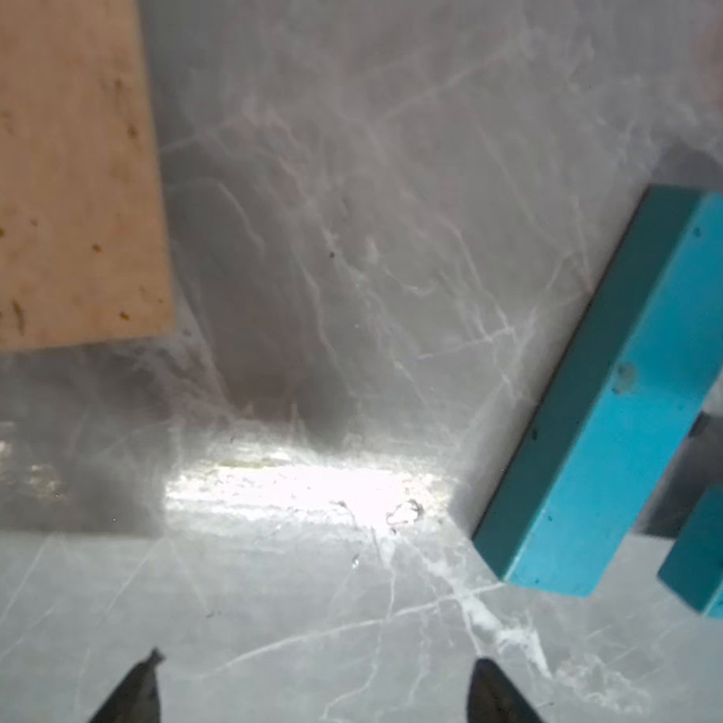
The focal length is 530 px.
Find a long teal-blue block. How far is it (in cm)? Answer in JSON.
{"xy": [696, 267], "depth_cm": 10.8}
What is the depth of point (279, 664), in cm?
13.9
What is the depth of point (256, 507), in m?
0.120
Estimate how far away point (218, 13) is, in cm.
8.6
